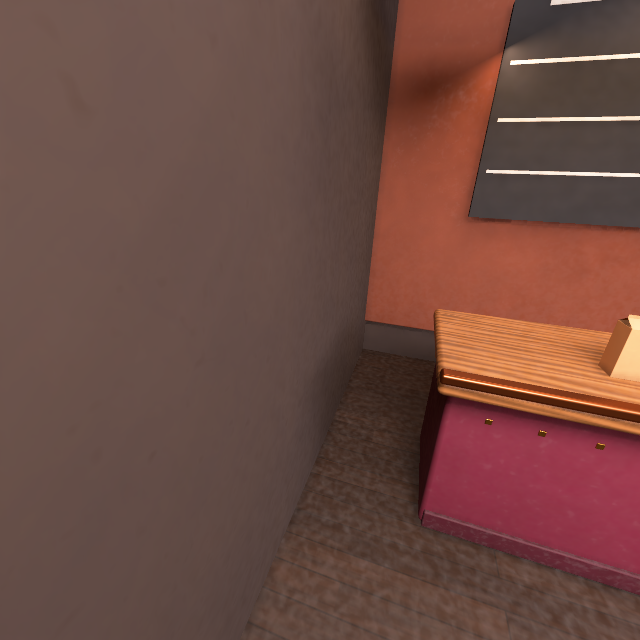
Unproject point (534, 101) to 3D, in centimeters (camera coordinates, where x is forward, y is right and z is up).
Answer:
(242.4, 166.5, 169.6)

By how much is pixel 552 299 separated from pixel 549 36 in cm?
205.1

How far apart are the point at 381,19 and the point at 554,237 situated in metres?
2.198

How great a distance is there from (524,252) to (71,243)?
3338 mm

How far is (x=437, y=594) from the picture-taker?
149.6 cm

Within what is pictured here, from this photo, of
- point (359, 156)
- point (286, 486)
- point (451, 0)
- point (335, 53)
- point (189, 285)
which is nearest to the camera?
point (189, 285)

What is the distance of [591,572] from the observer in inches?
61.46

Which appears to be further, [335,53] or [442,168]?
[442,168]

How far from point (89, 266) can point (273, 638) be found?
167.5 centimetres

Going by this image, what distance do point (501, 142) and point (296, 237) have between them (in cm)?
237.7

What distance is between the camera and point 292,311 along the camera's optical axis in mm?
1308

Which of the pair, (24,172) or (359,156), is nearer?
(24,172)

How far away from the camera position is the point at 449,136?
107.60 inches

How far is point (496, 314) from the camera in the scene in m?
3.132

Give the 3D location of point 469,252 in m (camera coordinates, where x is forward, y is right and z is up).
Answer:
(3.008, 1.440, 0.650)

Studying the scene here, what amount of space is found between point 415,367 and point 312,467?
1.784 meters

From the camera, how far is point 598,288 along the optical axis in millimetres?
2793

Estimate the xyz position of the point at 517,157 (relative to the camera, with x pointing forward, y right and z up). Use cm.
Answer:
(257.7, 163.0, 134.1)

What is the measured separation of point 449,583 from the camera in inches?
60.66

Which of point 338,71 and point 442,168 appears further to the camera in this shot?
point 442,168

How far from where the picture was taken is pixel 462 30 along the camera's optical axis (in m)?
2.465

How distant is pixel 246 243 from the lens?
877mm

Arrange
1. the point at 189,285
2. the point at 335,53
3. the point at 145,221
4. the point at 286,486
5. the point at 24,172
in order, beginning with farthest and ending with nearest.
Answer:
the point at 286,486
the point at 335,53
the point at 189,285
the point at 145,221
the point at 24,172
